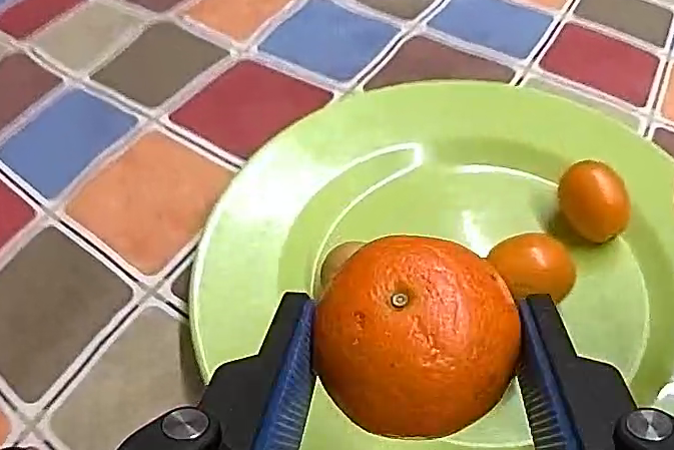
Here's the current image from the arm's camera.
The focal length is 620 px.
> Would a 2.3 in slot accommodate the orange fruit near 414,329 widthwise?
Yes
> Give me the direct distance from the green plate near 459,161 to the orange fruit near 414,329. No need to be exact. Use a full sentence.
Between the green plate near 459,161 and the orange fruit near 414,329, the distance is 7 in.
